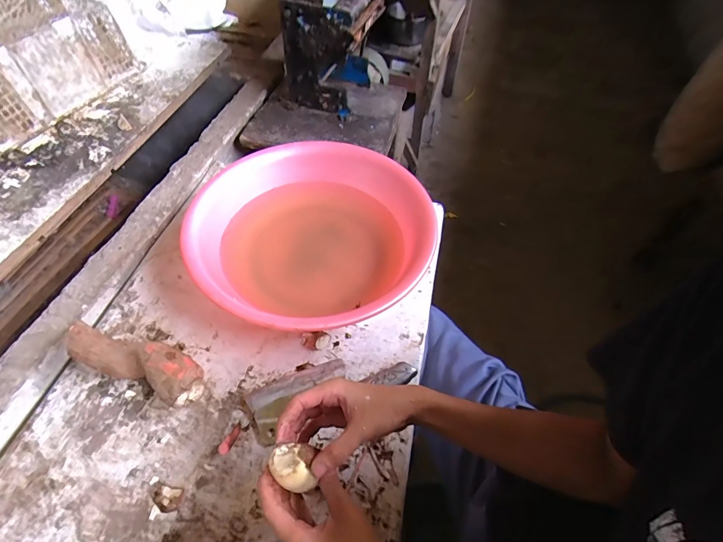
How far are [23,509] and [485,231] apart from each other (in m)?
1.567

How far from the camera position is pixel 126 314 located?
64.8cm

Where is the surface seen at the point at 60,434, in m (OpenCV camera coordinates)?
(-0.426, 0.231, 0.534)

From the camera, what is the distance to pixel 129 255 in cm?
71.3

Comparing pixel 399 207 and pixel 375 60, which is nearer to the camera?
pixel 399 207

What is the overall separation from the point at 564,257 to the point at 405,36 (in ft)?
3.365

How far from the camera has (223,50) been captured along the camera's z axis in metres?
1.093

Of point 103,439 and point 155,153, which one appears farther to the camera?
point 155,153

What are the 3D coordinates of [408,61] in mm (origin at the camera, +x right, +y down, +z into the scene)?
(165, -740, 1335)

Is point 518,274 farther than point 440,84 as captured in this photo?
No

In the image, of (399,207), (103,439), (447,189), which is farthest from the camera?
(447,189)

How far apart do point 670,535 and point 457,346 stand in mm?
410

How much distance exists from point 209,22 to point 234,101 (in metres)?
0.749

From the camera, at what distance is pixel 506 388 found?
0.610 metres

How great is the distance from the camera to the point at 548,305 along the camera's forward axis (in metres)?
1.439

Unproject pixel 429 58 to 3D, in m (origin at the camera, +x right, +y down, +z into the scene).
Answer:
(0.236, -0.738, 1.310)

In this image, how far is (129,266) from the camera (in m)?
0.707

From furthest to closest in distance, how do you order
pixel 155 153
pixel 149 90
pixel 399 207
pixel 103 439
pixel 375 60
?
pixel 155 153
pixel 375 60
pixel 149 90
pixel 399 207
pixel 103 439

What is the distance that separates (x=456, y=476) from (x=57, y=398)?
0.607 m

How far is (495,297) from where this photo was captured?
1.468 meters

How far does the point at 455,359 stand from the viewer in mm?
643

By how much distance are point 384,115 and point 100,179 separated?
2.252 feet

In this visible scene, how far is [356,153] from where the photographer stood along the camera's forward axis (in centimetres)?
75.1
